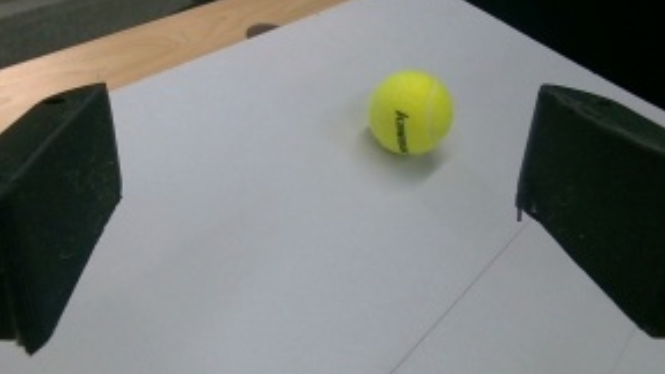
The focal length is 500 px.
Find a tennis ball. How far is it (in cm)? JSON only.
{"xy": [412, 111], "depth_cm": 37.2}
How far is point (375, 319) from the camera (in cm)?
30.7
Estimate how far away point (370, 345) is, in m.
0.29
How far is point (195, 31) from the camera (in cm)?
53.4
